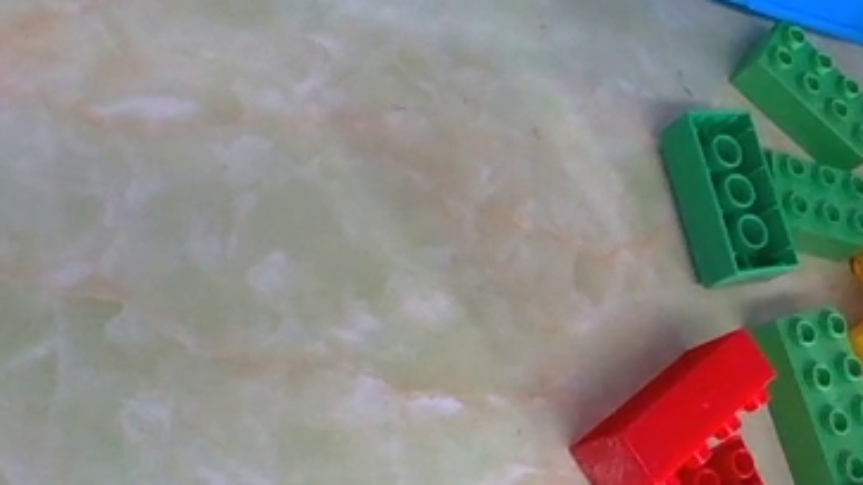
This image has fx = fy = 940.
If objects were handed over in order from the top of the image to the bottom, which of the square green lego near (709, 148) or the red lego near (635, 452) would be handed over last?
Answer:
the red lego
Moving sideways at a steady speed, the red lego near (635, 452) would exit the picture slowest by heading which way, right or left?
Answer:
left
